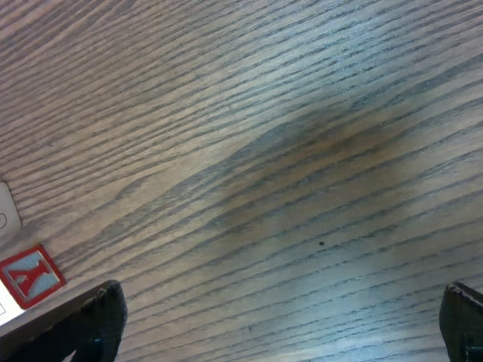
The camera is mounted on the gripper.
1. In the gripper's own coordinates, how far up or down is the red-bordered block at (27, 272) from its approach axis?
down 5.1 cm
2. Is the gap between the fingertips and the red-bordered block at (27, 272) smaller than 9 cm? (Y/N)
N
